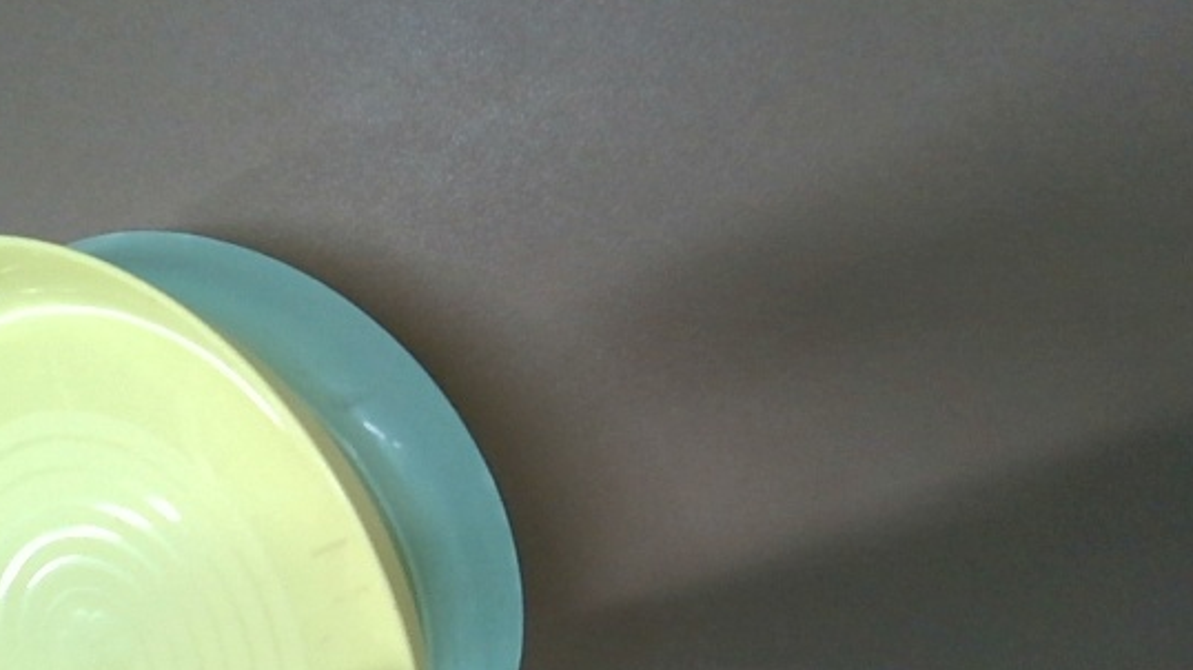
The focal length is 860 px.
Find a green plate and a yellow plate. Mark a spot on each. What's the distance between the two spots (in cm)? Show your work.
Green plate: pixel (431, 455), depth ≈ 18.3 cm
Yellow plate: pixel (67, 589), depth ≈ 18.3 cm
Offset across the image ≈ 8.3 cm
Depth offset = 18.3 - 18.3 = 0.0 cm
Total distance = √(offset across the image² + depth offset²) = √(8.3² + 0.0²) = 8.3 cm
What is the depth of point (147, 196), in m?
0.201
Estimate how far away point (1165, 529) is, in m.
0.163
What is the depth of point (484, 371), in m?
0.189
